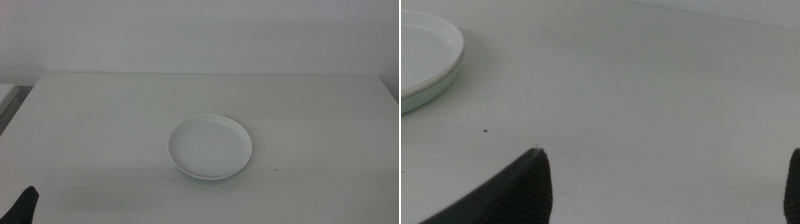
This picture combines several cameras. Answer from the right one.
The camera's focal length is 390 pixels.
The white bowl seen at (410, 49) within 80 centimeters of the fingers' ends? Yes.
